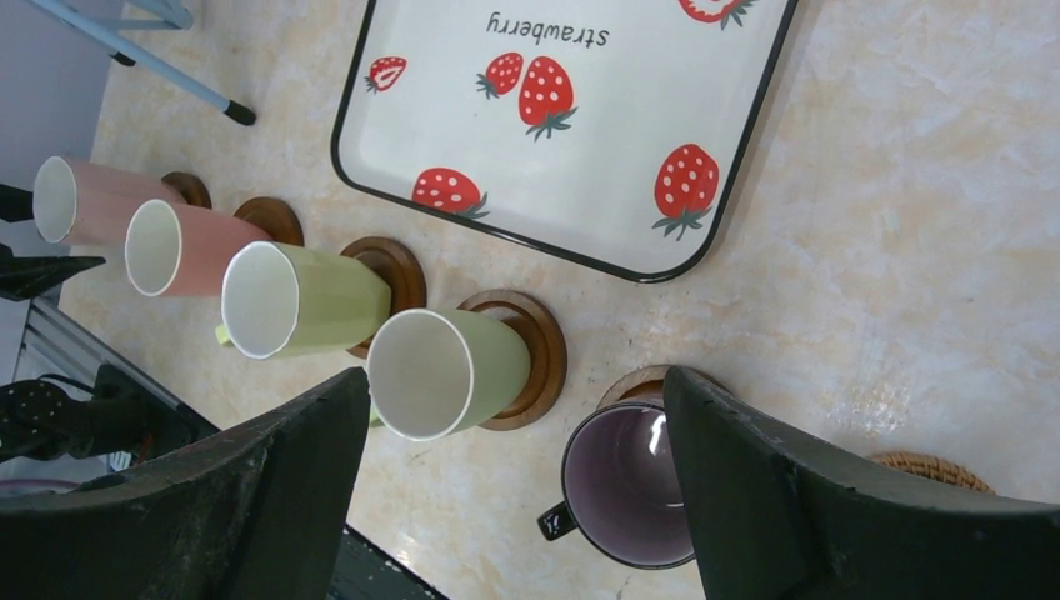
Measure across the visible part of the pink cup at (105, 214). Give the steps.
Real size ≈ 7.6 cm
Edges: (100, 244), (113, 169)
Apparent size = √((113 - 100)² + (244 - 169)²) = 76 px
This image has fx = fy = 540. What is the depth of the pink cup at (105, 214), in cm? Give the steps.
Distance from the camera = focal length × real size / apparent size = 540 × 7.6 / 76 = 54.0 cm
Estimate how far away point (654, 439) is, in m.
0.370
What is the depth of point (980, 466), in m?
0.299
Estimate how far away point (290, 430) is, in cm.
9.9
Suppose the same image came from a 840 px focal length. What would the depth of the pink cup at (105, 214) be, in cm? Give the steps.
Distance from the camera = focal length × real size / apparent size = 840 × 7.6 / 76 = 84.0 cm
